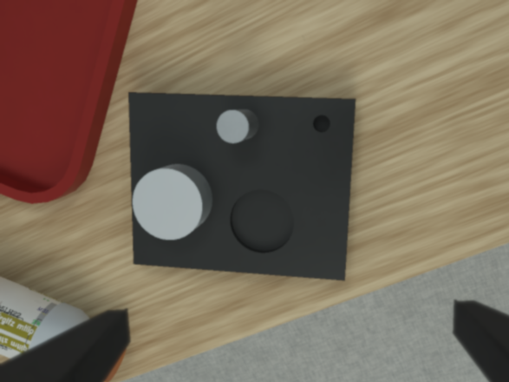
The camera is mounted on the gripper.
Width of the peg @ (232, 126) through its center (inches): 0.7
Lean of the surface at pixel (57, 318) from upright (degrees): 25
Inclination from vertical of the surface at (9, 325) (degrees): 65
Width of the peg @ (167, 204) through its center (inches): 1.7
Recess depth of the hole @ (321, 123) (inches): 0.4
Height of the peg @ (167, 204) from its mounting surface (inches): 0.9
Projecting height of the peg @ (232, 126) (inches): 1.2
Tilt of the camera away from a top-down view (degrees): 15
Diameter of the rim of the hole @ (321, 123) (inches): 0.4
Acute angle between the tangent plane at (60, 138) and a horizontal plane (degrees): 0
